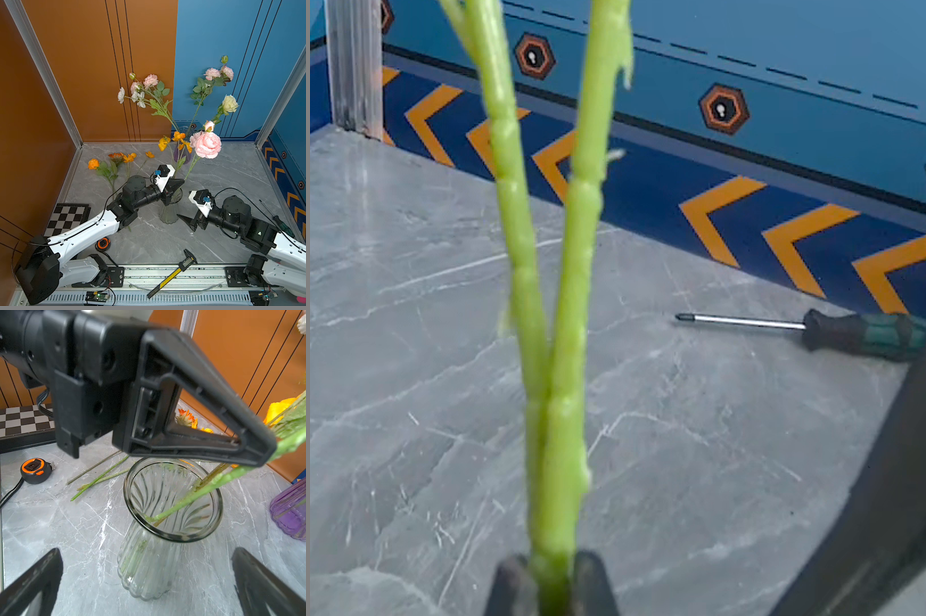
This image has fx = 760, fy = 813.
1. State how much farther from the camera pixel (352,245) is than pixel (786,458).
[1] 3.9 in
[2] 1.1 in
[3] 2.1 in
1
2. In this picture, how far from the camera is pixel (626,490)?
[1] 9.9 in
[2] 19.6 in
[3] 76.8 in
[4] 38.8 in
2
3. What's the camera depth reading for pixel (920,102)?
[1] 16.4 in
[2] 24.7 in
2
4. Distance from pixel (785,439) to pixel (451,460)?
[1] 12.7 in
[2] 18.4 in
[3] 8.8 in
3
